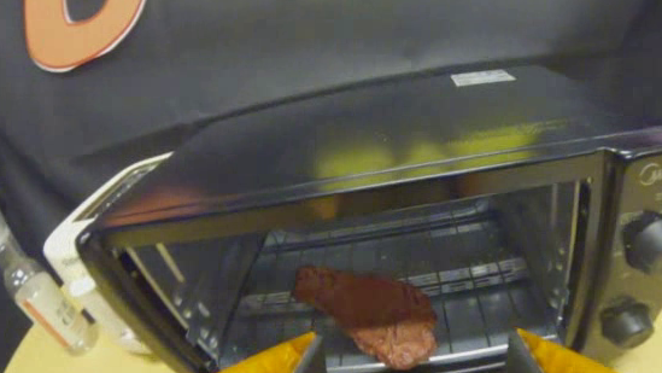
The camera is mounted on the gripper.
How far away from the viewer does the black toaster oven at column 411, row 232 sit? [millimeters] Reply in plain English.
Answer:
379 mm or so.
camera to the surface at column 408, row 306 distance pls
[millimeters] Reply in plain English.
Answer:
247 mm from the camera.
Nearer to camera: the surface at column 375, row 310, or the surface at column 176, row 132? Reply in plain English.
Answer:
The surface at column 375, row 310, it seems.
